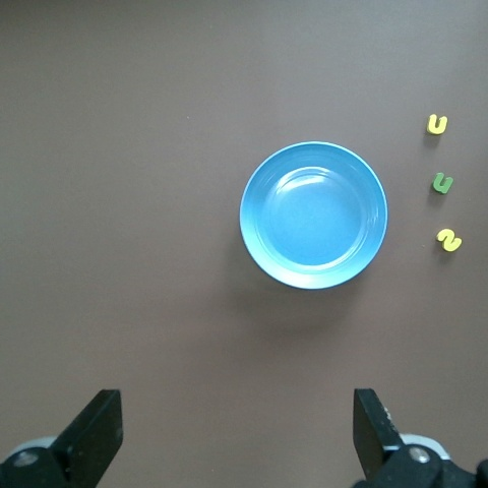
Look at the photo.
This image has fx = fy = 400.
From the image, the width of the blue plate is estimated at 19.5 cm.
The camera is separated from the blue plate by 54.5 cm.
